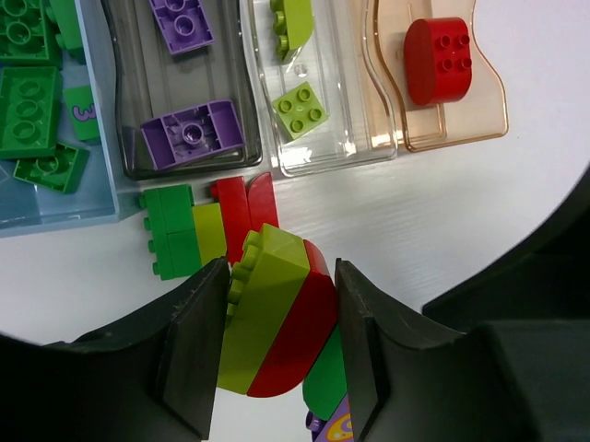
What's the actual width across the small green brick near x=300, y=110? (Unit: millimeters)
32 mm.
How far does the yellow-green brick near x=271, y=272 lie from the point of view of this shot? (Unit: millimeters)
133 mm.
How far is the small green brick near x=300, y=110 from where the picture was taken? (Unit: millimeters)
264 mm.
